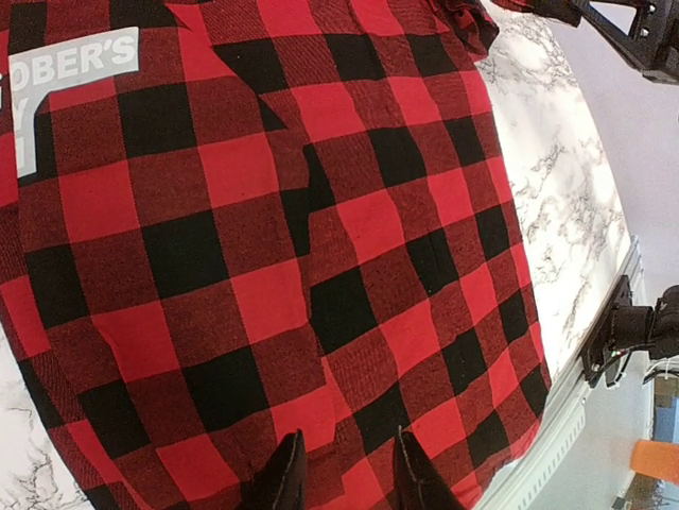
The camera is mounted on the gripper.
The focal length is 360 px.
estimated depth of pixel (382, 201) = 23cm.
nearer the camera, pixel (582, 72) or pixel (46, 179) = Pixel (46, 179).
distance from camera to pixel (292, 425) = 18cm.
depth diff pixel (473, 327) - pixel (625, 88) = -14cm.
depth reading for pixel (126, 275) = 15cm.
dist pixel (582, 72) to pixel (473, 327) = 48cm.
